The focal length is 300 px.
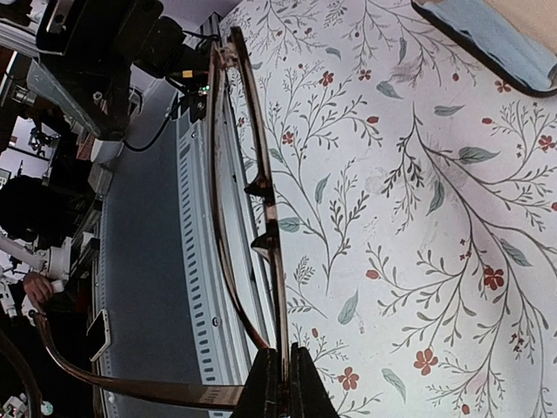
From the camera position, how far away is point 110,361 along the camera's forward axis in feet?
1.60

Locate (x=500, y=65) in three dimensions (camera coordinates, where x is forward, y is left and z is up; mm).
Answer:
(150, -152, 97)

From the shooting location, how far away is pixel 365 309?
0.694 feet

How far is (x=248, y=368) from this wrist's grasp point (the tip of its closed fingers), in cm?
20.8

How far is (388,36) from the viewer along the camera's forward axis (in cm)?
25.4

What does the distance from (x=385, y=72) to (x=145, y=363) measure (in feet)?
1.66

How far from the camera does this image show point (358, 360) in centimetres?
20.3

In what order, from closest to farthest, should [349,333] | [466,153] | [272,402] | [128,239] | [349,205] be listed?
[272,402]
[466,153]
[349,333]
[349,205]
[128,239]

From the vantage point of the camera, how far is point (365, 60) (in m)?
0.27

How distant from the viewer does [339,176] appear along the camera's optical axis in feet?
0.84

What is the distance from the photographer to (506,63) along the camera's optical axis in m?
0.16

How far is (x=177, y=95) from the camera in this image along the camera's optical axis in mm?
526

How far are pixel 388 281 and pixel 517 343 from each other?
0.11 meters

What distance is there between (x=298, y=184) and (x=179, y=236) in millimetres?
201

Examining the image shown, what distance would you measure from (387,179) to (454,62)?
0.12 meters

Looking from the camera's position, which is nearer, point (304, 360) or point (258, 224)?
point (304, 360)

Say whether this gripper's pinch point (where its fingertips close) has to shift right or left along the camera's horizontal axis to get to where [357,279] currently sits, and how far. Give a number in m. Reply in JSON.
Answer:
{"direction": "right", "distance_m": 0.059}

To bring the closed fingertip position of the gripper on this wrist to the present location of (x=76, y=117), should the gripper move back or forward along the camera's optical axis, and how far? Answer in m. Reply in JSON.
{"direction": "forward", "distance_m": 0.019}

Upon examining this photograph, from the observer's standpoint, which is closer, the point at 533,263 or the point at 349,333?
the point at 533,263

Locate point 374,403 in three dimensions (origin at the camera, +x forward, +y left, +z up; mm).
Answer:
(183, -72, -149)

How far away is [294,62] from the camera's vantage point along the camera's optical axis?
334 mm

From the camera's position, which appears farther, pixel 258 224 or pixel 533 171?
pixel 258 224

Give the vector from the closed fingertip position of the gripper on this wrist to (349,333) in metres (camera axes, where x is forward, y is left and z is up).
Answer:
(0.121, -0.053, -0.047)

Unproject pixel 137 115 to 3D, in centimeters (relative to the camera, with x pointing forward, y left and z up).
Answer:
(67.3, 36.3, 23.3)

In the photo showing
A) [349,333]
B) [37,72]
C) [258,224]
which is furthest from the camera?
[258,224]

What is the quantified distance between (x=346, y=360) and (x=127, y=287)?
16.96 inches

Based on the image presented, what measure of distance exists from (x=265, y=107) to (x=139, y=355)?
16.74 inches
